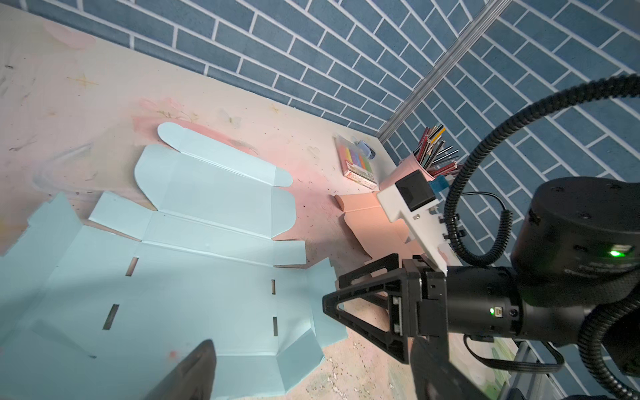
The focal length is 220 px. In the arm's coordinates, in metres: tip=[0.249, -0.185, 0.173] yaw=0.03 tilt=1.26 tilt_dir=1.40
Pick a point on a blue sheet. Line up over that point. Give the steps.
Blue sheet: at (194, 277)
Where the gripper would land: (207, 397)
Error right in the image ≈ -0.041 m
Error up in the image ≈ 0.097 m
Image right, in the arm's axes = (cos(yaw), sin(yaw)) = (cos(0.03), sin(0.03)) = (1.000, 0.030)
Image up, in the arm's axes = (-sin(yaw), cos(yaw)) = (-0.030, 1.000)
Move = error right × image right + error up × image up = -0.041 × (1.000, 0.030) + 0.097 × (-0.030, 1.000) = (-0.044, 0.096) m
Goal = tip + move = (0.249, -0.185) + (-0.044, 0.096) = (0.205, -0.089) m
Length of the move = √((-0.044)² + 0.096²) = 0.106 m
Lined up before the move (within 0.02 m)? 0.106 ≥ 0.02, so no
